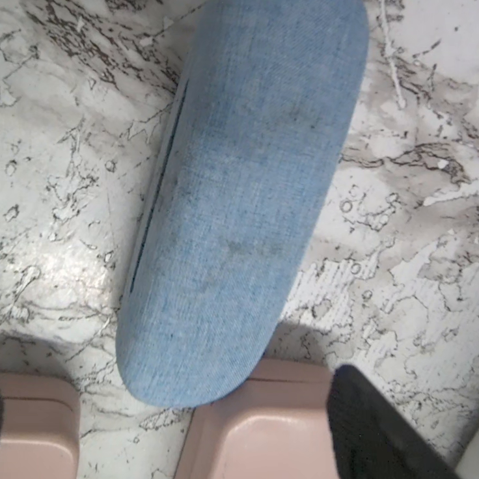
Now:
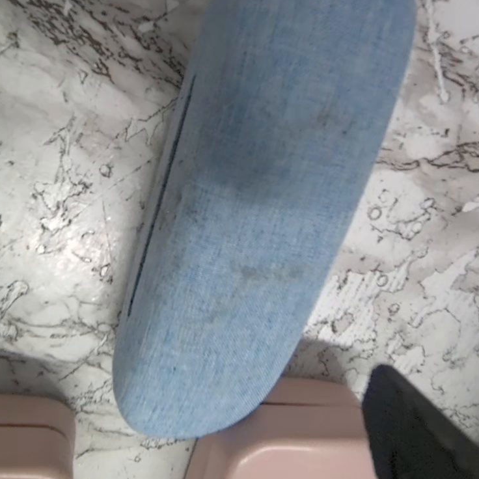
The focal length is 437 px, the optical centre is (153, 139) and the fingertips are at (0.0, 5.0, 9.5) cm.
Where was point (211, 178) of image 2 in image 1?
[202, 163]
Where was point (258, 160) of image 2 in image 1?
[241, 148]
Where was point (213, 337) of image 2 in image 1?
[205, 306]
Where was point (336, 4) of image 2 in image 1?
[302, 21]
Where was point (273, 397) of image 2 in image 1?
[259, 374]
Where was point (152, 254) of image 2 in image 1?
[152, 234]
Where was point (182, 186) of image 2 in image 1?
[178, 172]
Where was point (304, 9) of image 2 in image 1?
[276, 24]
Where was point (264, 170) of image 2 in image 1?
[246, 157]
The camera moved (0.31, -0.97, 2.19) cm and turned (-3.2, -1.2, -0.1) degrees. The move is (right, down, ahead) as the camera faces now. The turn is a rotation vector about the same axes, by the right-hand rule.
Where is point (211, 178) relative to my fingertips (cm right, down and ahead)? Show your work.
Match in image 1: (202, 163)
Lens distortion: small
Corrected for the turn = (202, 163) rotated by (3.2, 1.2, 0.1) degrees = (211, 139)
Shift in y = 139 − 178 = -39 px
Pixels from centre = 139 − 139 = 0 px
Depth = (focal length × move down − pixels from centre × move ahead) ÷ shift = (437 × (-0.97) − 0 × 2.19) ÷ (-39) = (-423.89 − 0) ÷ (-39) = -423.89 ÷ (-39) = 10.9 cm
Right of the camera = (x − centre x) × depth ÷ focal length = (211 − 153) × 10.9 ÷ 437 = 1.4 cm
Down from the camera = (y − centre y) × depth ÷ focal length = (178 − 139) × 10.9 ÷ 437 = 1.0 cm
From the fingertips = (right, down, depth) − fingertips = (1.4, 1.0, 10.9) − (0.0, 5.0, 9.5) = (1.4, -4.0, 1.4) cm
Between the fingers? no
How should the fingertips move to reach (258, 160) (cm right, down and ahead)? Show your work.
Match in image 1: (241, 148)
Lens distortion: small
Corrected for the turn = (241, 148) rotated by (3.2, 1.2, 0.1) degrees = (251, 124)
Shift in y = 124 − 160 = -36 px
Pixels from centre = 124 − 139 = -15 px
Depth = (focal length × move down − pixels from centre × move ahead) ÷ shift = (437 × (-0.97) − (-15) × 2.19) ÷ (-36) = (-423.89 − (-32.85)) ÷ (-36) = -391.04 ÷ (-36) = 10.9 cm
Right of the camera = (x − centre x) × depth ÷ focal length = (258 − 153) × 10.9 ÷ 437 = 2.6 cm
Down from the camera = (y − centre y) × depth ÷ focal length = (160 − 139) × 10.9 ÷ 437 = 0.5 cm
From the fingertips = (right, down, depth) − fingertips = (2.6, 0.5, 10.9) − (0.0, 5.0, 9.5) = (2.6, -4.5, 1.4) cm
Between the fingers? no
